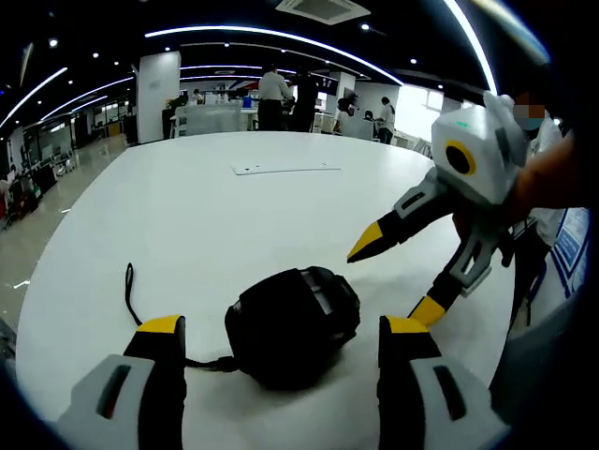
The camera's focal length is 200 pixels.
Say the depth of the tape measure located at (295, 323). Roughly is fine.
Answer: 3 inches
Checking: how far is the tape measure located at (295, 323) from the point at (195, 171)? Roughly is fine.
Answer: 18 inches
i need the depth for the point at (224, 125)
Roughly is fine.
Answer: 53 inches
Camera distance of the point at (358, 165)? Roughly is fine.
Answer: 25 inches
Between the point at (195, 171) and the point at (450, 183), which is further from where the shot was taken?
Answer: the point at (195, 171)
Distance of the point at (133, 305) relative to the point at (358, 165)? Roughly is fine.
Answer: 27 inches
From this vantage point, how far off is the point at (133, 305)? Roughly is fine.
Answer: 6 inches
